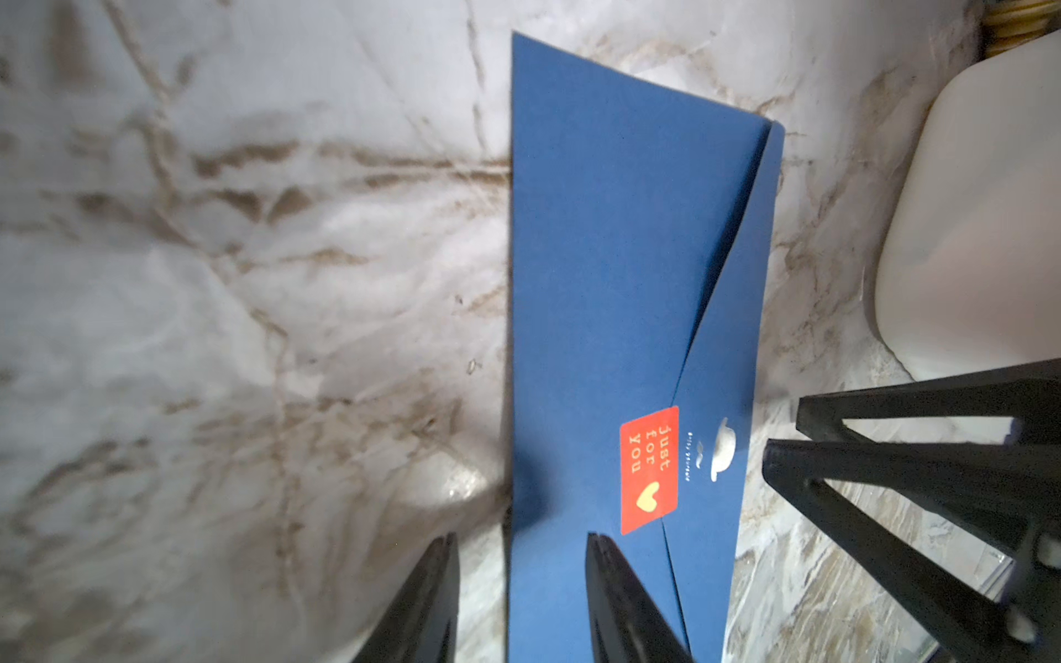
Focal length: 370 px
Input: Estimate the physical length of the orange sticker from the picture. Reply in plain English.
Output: Around 4 cm long.
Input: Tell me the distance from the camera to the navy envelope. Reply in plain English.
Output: 11 cm, roughly.
